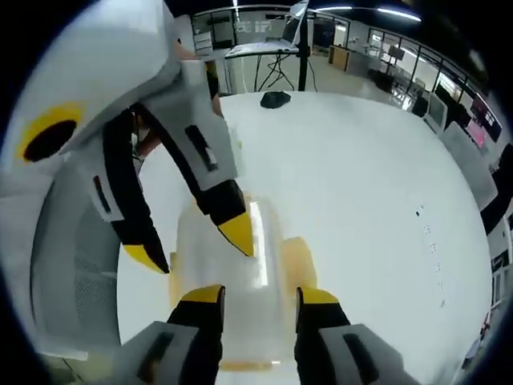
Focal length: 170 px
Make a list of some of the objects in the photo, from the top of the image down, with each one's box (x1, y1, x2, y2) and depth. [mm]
black cloth: [260, 91, 291, 109]; 398 mm
clear plastic container: [170, 198, 315, 371]; 170 mm

